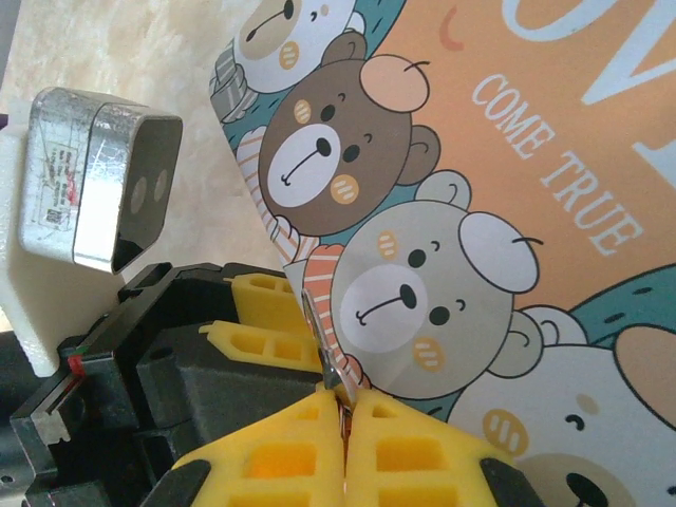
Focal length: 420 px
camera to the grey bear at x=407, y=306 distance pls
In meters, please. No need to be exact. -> 0.10 meters
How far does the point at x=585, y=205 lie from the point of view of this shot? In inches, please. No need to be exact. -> 3 inches
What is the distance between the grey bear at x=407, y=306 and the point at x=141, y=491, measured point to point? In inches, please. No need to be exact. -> 3 inches
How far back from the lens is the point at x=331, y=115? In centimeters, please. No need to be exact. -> 12 centimeters
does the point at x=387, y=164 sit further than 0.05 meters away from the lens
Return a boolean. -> true
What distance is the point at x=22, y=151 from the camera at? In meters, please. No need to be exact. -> 0.10 meters
